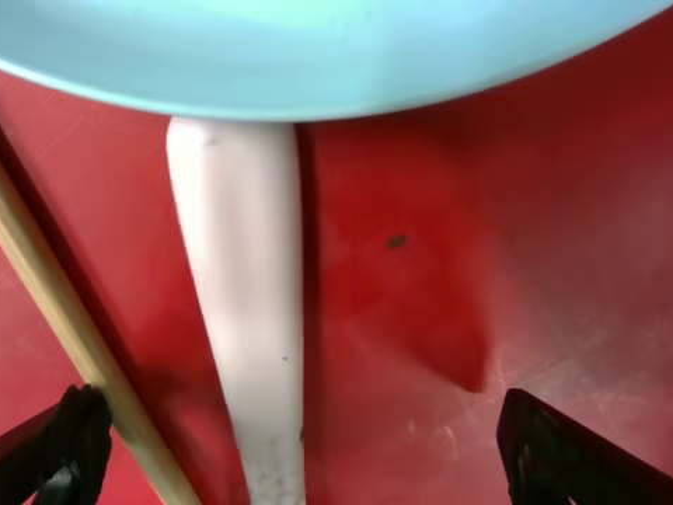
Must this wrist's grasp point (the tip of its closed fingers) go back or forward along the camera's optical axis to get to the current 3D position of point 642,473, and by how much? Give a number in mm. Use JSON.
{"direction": "back", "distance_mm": 31}

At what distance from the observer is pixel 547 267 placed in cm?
9.7

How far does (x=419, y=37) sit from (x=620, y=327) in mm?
78

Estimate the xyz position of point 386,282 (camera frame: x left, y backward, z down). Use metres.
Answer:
(-0.010, -0.096, 0.006)

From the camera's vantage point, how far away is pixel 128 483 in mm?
112

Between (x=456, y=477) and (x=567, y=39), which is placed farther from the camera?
(x=456, y=477)

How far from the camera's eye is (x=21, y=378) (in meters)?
0.099

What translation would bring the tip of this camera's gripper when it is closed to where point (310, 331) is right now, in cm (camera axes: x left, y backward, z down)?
(-0.2, -0.4, -1.7)

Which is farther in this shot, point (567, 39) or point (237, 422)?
point (237, 422)

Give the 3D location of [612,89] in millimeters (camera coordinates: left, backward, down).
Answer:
(-49, -85, -29)

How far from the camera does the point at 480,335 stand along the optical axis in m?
0.102

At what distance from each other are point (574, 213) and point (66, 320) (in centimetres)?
10.5

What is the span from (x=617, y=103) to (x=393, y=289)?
0.053m

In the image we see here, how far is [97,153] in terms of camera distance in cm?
8.2

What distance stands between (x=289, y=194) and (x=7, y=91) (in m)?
0.054

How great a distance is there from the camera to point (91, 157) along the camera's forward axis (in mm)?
82

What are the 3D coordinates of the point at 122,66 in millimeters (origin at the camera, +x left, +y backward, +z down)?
(32, -66, -28)

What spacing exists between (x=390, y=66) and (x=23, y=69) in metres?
0.053

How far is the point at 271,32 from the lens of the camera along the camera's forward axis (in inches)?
2.82

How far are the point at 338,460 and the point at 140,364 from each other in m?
0.054

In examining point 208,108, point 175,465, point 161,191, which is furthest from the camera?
point 175,465

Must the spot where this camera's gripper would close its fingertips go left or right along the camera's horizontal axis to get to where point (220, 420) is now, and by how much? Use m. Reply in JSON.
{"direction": "left", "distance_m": 0.020}

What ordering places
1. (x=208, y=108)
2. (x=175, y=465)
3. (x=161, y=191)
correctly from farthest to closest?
(x=175, y=465) > (x=161, y=191) > (x=208, y=108)

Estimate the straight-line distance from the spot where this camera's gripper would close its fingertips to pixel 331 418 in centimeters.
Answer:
1.6

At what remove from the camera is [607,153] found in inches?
3.50

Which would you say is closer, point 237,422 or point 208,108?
point 208,108

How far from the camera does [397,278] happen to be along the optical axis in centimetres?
9.5
